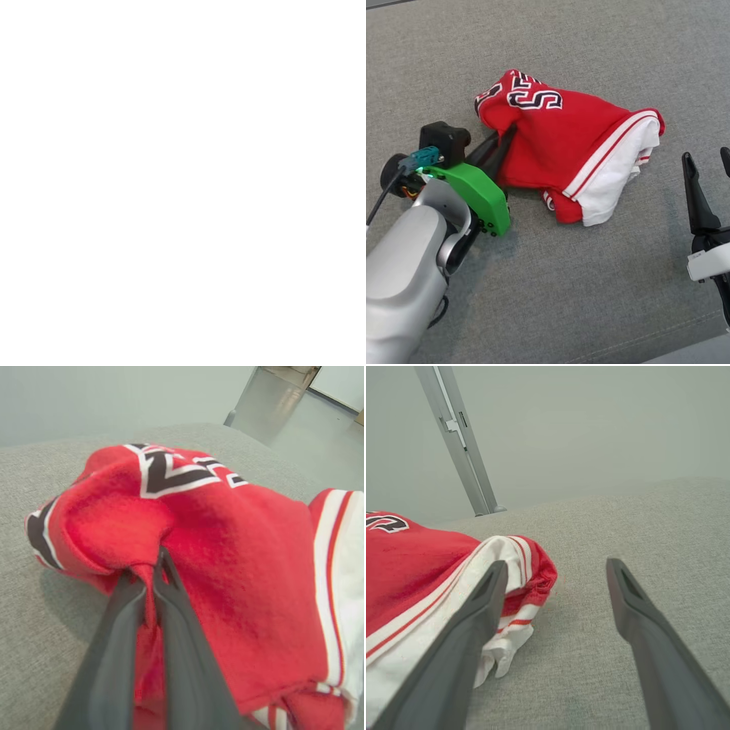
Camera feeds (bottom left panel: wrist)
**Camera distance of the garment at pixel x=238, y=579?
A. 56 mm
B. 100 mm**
B

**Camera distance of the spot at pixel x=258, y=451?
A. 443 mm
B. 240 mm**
A

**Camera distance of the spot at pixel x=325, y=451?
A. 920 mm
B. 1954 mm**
B

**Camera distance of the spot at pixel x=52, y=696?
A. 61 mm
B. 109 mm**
B

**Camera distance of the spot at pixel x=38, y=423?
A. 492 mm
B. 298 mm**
A

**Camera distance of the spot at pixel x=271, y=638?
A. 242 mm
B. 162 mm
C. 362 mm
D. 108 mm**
D

